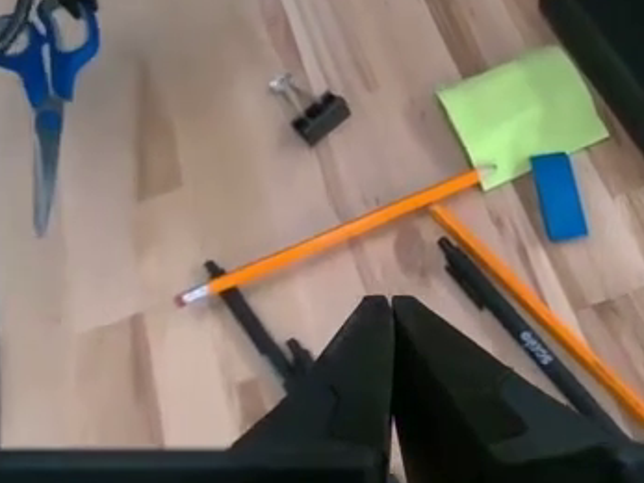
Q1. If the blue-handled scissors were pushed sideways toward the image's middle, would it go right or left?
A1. right

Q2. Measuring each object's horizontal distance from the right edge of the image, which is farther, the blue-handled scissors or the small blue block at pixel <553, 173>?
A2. the blue-handled scissors

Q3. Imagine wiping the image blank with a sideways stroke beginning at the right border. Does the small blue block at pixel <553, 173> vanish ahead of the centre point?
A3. yes

